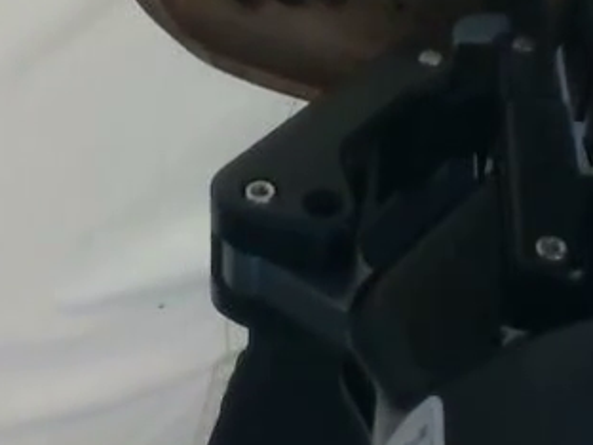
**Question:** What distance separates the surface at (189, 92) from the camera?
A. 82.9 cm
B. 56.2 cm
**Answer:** B

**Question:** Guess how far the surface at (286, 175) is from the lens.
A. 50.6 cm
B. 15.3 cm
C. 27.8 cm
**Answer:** B

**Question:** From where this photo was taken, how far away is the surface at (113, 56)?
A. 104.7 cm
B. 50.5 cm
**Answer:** B

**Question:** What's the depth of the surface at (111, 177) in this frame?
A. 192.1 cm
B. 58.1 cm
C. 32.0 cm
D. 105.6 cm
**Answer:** B

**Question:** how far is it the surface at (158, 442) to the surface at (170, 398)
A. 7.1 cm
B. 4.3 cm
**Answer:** A

